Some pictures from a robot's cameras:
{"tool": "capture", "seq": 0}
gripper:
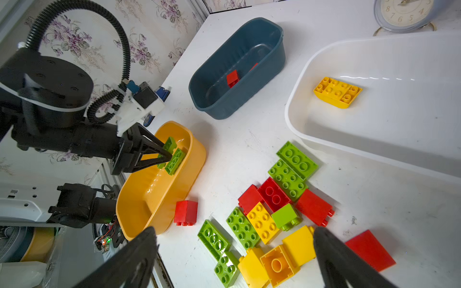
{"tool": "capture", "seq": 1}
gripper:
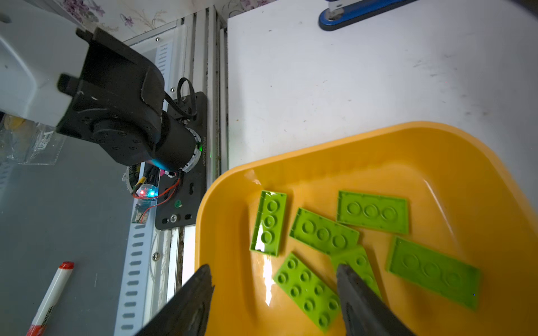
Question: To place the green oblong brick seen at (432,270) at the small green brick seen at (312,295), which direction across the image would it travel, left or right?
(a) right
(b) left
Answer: b

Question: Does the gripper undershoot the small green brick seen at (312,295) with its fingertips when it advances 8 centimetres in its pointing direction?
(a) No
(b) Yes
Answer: a

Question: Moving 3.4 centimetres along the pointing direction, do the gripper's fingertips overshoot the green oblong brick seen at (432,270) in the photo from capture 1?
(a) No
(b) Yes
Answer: a

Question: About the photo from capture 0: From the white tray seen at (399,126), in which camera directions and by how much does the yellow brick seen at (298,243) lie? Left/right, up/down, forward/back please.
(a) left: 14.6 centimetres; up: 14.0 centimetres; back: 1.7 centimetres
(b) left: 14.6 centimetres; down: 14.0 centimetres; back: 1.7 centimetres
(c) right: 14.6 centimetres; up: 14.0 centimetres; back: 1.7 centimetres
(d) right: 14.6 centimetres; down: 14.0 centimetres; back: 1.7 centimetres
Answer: b

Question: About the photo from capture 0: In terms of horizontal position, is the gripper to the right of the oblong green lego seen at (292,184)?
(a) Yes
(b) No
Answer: b

